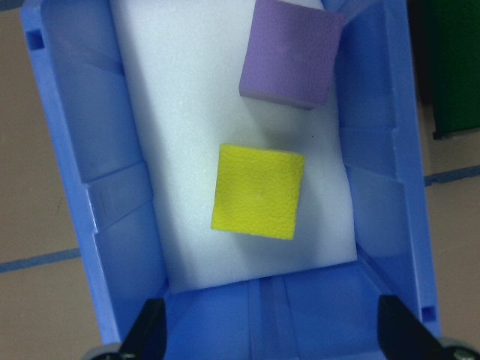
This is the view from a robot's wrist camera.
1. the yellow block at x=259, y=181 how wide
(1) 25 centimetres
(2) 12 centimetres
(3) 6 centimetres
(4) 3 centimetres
3
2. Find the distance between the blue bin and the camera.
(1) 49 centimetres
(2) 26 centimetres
2
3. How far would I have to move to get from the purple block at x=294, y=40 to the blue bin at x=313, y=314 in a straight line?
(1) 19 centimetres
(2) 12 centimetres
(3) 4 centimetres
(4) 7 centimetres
1
